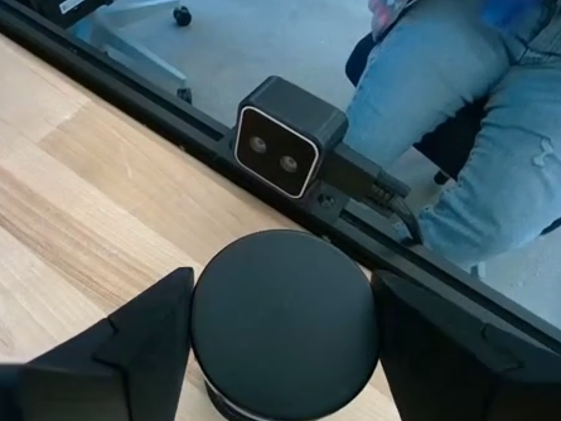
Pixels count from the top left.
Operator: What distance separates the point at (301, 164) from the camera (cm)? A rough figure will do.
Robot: 19
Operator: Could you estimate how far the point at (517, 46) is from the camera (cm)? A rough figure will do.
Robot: 45
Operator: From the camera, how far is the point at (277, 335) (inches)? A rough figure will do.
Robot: 4
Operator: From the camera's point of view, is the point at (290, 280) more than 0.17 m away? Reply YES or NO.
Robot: NO.
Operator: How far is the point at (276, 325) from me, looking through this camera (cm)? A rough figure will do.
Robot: 9
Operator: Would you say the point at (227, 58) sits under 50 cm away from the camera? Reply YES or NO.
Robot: NO.
